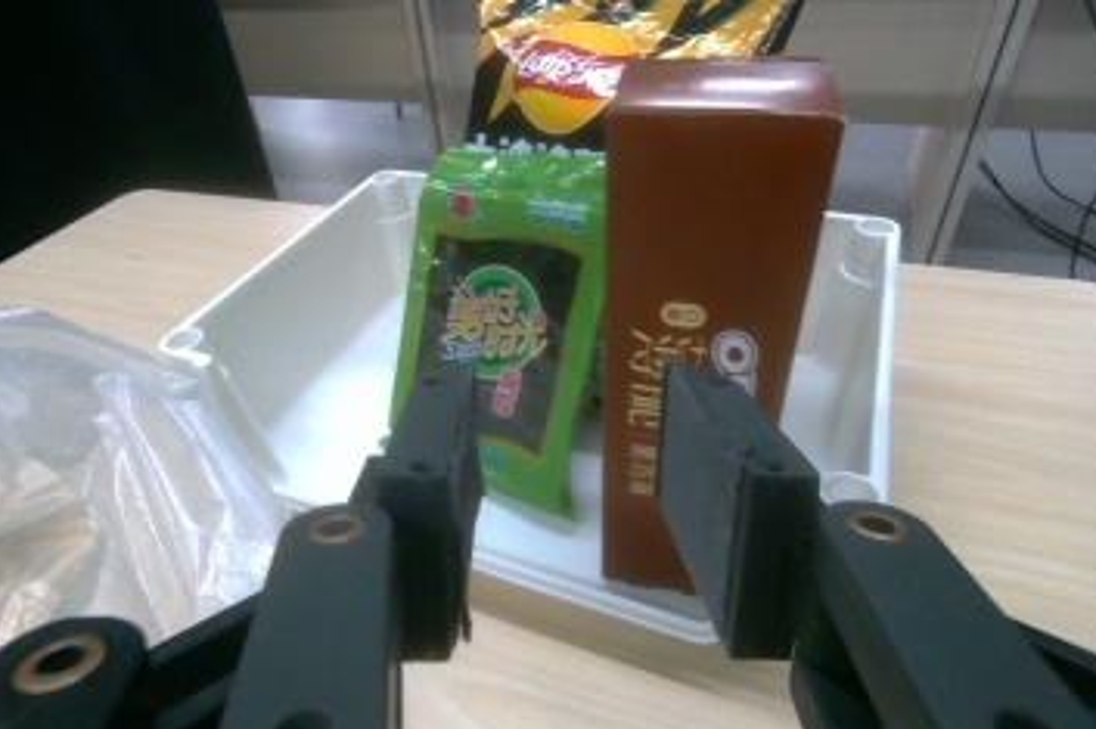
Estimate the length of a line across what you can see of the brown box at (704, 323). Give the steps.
Actual size: about 5.2 cm
Edges: (603, 322), (799, 325)
Apparent size = sqrt((799 - 603)^2 + (325 - 322)^2) = 196 px
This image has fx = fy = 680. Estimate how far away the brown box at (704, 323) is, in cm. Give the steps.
Distance from the camera = focal length * actual size / apparent size = 680 * 5.2 / 196 = 18.0 cm
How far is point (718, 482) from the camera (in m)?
0.081
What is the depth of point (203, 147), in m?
1.470
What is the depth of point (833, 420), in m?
0.324
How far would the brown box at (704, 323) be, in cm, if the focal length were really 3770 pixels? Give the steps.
Distance from the camera = focal length * actual size / apparent size = 3770 * 5.2 / 196 = 100.0 cm
